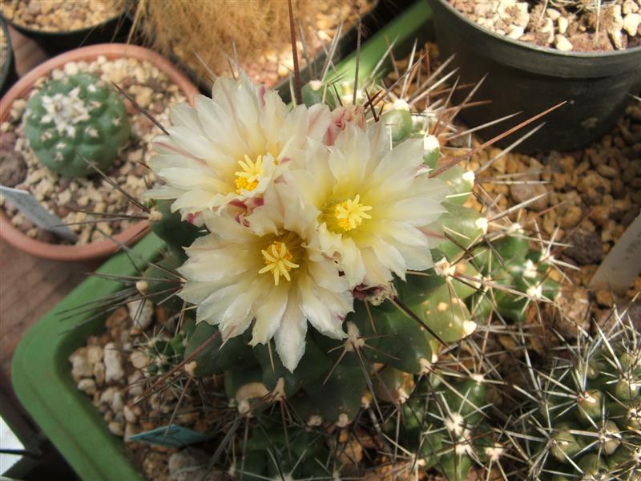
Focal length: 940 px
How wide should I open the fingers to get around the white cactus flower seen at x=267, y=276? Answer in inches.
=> 1.7 in.
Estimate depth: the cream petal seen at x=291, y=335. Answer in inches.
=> 8.6 in.
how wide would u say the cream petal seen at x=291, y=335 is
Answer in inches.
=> 0.3 in.
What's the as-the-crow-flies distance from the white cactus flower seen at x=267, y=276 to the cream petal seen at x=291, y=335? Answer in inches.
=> 0.6 in.
